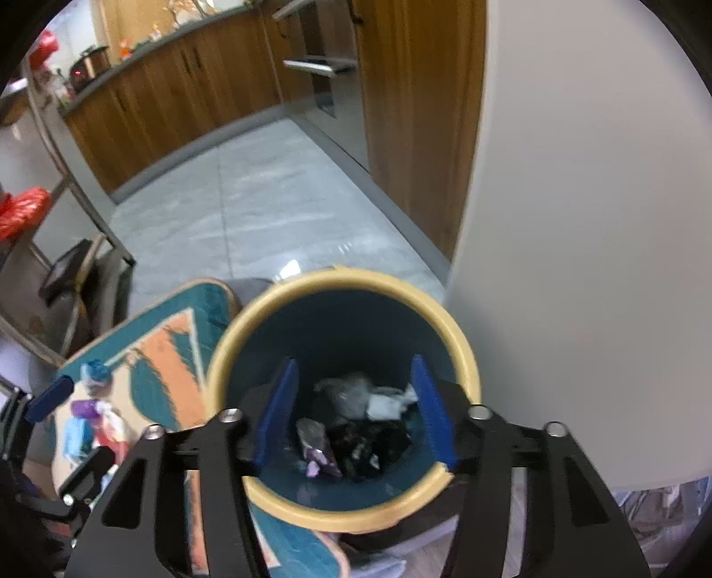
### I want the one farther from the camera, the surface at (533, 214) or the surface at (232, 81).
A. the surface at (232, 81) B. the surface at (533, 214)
A

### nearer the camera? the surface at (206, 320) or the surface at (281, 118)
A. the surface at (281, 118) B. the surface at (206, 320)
B

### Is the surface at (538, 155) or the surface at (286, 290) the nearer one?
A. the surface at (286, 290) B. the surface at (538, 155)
B

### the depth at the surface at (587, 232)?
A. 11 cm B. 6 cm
A

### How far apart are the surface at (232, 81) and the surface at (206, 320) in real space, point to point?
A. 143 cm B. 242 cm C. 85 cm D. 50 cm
A

